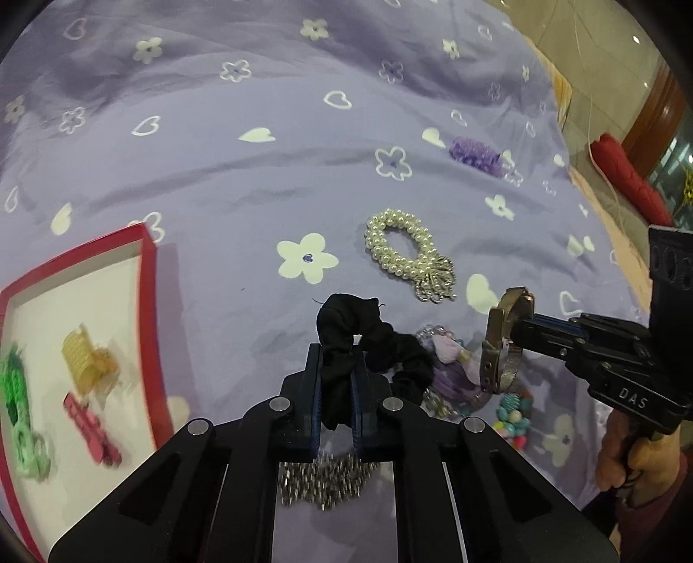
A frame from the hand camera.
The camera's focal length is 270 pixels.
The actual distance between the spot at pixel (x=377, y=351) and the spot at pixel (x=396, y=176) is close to 7.4 inches.
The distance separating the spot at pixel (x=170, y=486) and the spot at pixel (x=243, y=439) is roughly 1.0 inches.
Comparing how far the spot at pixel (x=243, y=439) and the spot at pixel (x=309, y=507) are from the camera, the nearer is the spot at pixel (x=243, y=439).
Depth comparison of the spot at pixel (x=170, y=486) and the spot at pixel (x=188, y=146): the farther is the spot at pixel (x=188, y=146).
